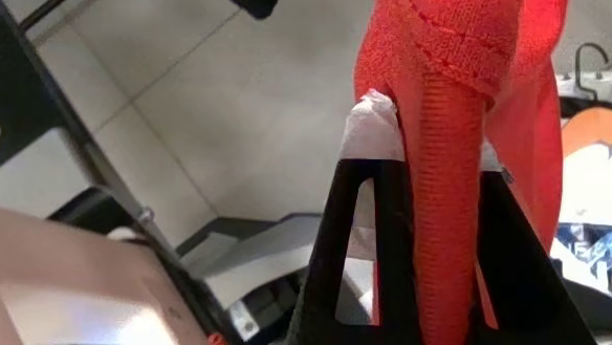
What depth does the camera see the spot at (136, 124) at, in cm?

141.1

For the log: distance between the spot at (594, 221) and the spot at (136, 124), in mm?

938

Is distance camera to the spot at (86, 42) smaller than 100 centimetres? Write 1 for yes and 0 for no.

0

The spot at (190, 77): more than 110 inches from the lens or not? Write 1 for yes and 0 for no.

0

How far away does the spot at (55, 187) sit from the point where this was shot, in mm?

466

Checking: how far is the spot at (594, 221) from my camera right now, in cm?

79.4

